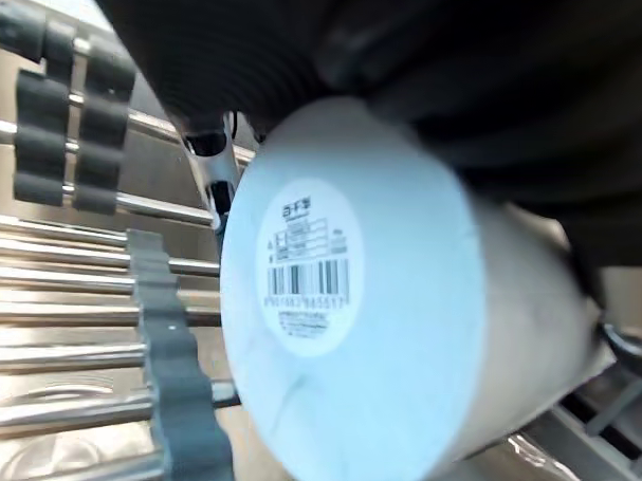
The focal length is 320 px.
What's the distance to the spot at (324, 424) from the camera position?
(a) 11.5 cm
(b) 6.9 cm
b
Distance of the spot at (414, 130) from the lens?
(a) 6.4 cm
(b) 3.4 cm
a
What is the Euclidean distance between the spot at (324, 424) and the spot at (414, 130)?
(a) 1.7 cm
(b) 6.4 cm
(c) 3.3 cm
b
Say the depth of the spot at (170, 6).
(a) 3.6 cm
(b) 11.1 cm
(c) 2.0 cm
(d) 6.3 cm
d
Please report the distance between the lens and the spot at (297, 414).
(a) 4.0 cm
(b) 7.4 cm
b
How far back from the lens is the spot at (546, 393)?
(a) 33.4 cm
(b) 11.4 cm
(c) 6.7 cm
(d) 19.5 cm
c
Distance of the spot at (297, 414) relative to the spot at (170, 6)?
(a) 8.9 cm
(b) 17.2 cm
a
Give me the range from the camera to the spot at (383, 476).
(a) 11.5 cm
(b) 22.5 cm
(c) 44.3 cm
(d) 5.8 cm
d
